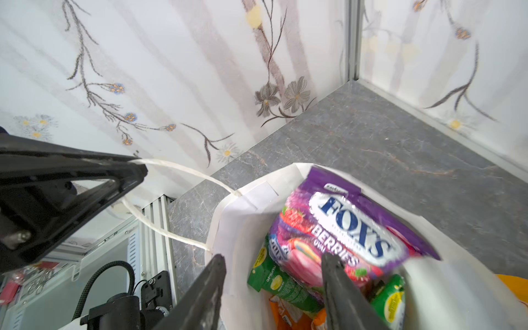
To be level with the orange packet located at 290,318, the gripper must still advance 8.3 cm.
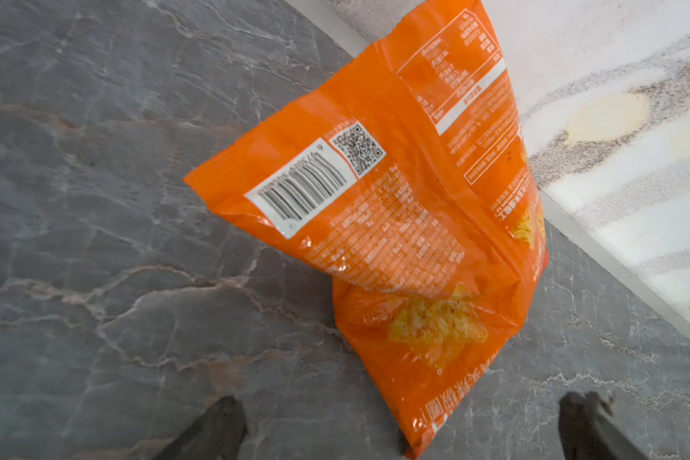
To be level with the bag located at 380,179, the gripper must still advance 4.8 cm.
